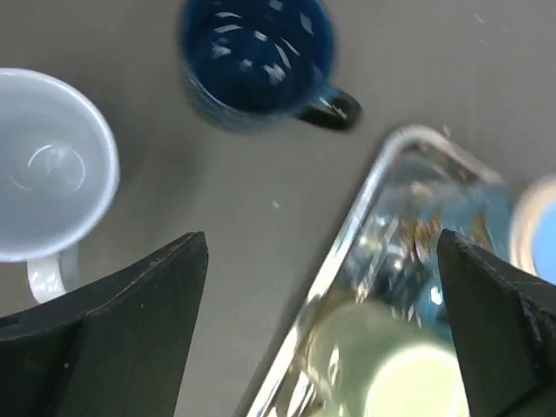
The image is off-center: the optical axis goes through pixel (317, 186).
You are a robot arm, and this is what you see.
how far away is the dark blue mug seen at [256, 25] from the gripper's fingertips in x, y and z? use mm and camera axes x right, y down, z forward, measuring from the fingertips.
Answer:
[-43, -128, 148]
With axes x right, y down, z forward, give the vector in mm that goes from the camera to the handle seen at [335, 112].
Answer:
[14, -57, 336]
